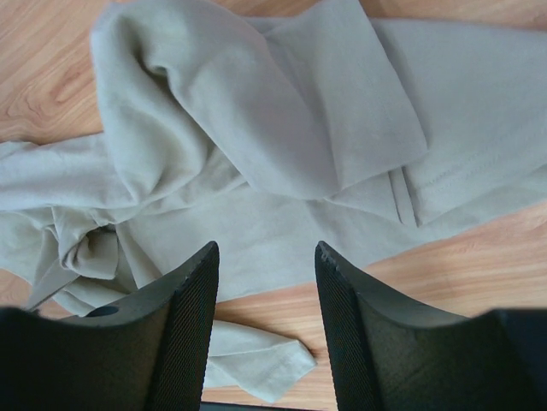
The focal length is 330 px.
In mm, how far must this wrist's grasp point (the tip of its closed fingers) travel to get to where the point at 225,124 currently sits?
66

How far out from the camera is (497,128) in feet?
0.59

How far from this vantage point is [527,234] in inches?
7.57

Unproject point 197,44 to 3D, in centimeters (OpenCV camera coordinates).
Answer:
(-3.0, -6.6, 13.7)

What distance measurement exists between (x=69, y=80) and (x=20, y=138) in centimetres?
11.3

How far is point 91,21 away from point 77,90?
6.3 centimetres

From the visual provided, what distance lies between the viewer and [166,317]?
74mm

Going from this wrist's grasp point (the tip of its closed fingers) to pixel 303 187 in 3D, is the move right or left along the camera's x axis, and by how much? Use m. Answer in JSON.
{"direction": "right", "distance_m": 0.021}

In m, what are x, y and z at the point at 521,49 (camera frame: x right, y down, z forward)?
(0.128, -0.078, 0.166)

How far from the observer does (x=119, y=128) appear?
0.17m

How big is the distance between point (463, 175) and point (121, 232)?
29.8 centimetres

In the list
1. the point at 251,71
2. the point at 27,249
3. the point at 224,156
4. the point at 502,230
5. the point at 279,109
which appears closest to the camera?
the point at 251,71

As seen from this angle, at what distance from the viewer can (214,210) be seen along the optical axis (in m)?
0.28

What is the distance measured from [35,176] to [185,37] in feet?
0.86

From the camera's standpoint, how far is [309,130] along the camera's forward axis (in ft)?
0.66

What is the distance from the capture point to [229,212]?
0.900ft

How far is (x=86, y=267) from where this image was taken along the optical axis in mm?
296

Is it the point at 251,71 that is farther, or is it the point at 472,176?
the point at 472,176

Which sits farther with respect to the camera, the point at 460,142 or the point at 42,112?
the point at 42,112

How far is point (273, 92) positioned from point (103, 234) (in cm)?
24.4

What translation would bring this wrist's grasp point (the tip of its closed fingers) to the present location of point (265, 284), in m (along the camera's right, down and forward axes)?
(-0.003, 0.049, 0.134)

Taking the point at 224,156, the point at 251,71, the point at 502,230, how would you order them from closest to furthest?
the point at 251,71 → the point at 502,230 → the point at 224,156

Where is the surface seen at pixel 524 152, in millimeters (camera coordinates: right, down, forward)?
(138, -28, 177)

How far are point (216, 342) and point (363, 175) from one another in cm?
21.0

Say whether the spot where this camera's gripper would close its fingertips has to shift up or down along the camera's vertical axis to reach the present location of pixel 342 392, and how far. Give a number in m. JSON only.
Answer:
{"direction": "down", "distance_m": 0.035}

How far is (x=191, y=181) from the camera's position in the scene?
0.28 metres
